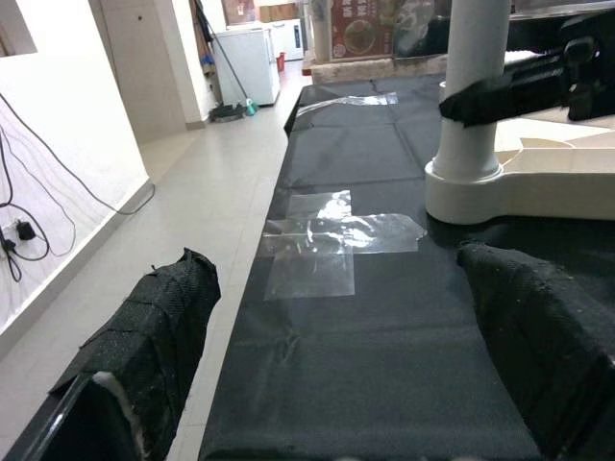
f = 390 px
Relative to pixel (482, 87), how far back does the corner socket seen at (465, 192) sit? Roughly is fine. Don't use digits. -> Four centimetres
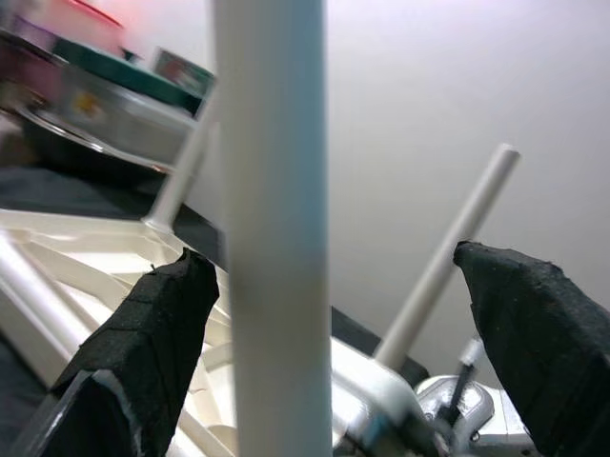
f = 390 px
Relative to pixel (318, 250), how far back does pixel (12, 276) sit? Roughly is fine. Don't use digits. -> Twenty-five centimetres
